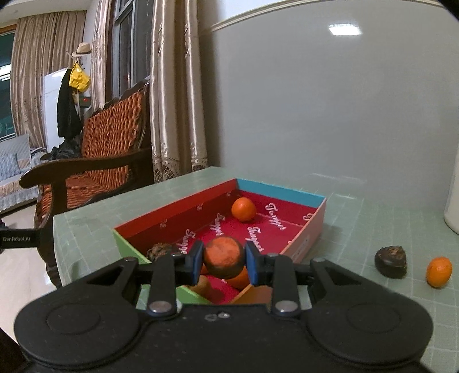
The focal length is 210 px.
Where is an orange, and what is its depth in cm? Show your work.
Location: (243, 209)
Opposite edges: (235, 201), (252, 218)
Size in the image = sqrt((252 - 235)^2 + (218 - 201)^2) = 24 px
Real size: about 3.8 cm
Distance from the camera = focal length * real size / size in the image = 210 * 3.8 / 24 = 33.2 cm
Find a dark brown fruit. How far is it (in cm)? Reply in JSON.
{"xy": [391, 258], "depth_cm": 18.3}
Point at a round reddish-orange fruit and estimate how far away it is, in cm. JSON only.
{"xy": [223, 258], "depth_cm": 11.3}
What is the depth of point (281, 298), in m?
0.061
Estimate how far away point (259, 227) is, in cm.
32.4
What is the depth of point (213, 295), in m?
0.196
